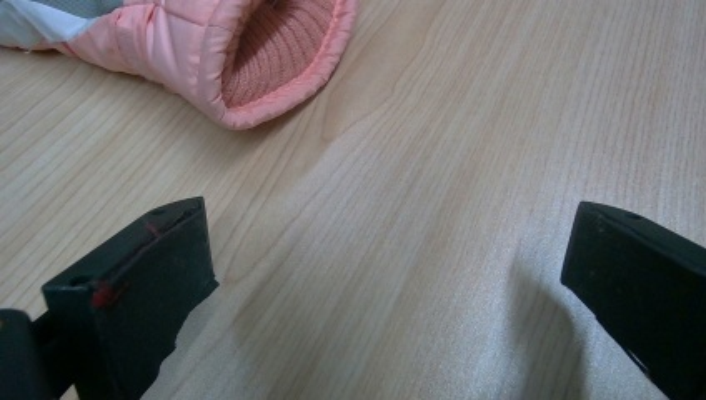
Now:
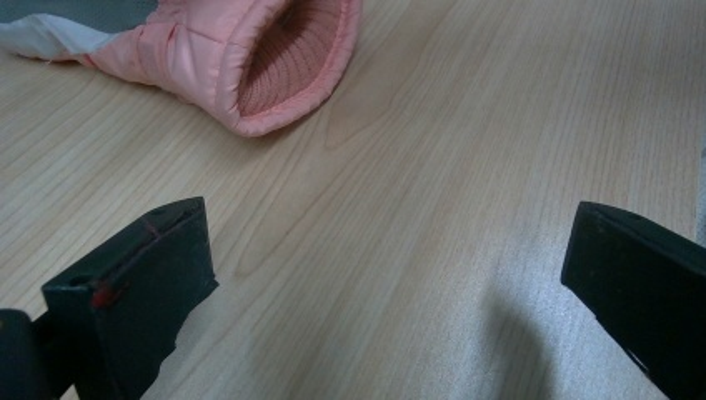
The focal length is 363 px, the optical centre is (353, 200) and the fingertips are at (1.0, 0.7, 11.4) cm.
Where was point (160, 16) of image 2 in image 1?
out of view
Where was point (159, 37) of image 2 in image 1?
[137, 21]
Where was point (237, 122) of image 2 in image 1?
[222, 114]
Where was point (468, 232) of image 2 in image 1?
[479, 231]
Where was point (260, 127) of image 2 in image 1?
[249, 119]
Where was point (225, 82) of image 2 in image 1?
[207, 70]
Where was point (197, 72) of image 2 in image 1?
[177, 59]
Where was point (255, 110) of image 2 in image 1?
[243, 100]
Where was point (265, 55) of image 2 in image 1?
[253, 39]
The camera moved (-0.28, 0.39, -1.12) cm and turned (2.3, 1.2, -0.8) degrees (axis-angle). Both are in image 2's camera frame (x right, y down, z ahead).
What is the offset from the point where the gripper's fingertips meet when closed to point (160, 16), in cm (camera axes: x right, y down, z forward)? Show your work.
Match in image 1: out of view, so can't triangulate
Estimated depth ≈ 14.3 cm
Right of the camera = (x − centre x) × depth / focal length = (160 − 353) × 14.3 / 363 = -7.6 cm
Down from the camera = (y − centre y) × depth / focal length = (16 − 200) × 14.3 / 363 = -7.2 cm
From the fingertips = (right, down, depth) − fingertips = (-7.6, -7.2, 14.3) − (1.0, 0.7, 11.4) = (-8.6, -7.9, 2.9) cm
Would the fingertips close on that exact spot? no
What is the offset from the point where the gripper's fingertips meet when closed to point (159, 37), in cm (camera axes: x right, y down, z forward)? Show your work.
Match in image 1: (137, 21)
Lens distortion: small
With the camera's turn undone = (137, 21) rotated by (-2.3, -1.2, 0.8) degrees = (133, 34)
Parallax in x = 133 − 159 = -26 px
Pixels from centre = 133 − 353 = -220 px
Depth = (focal length × move right − pixels from centre × move ahead) / parallax = (363 × (-0.28) − (-220) × (-1.12)) / (-26) = (-101.64 − 246.4) / (-26) = -348.04 / (-26) = 13.4 cm
Right of the camera ≈ -7.3 cm
Down from the camera ≈ -6.1 cm
From the fingertips = (right, down, depth) − fingertips = (-7.3, -6.1, 13.4) − (1.0, 0.7, 11.4) = (-8.3, -6.8, 2.0) cm
Would the fingertips close on that exact spot? no
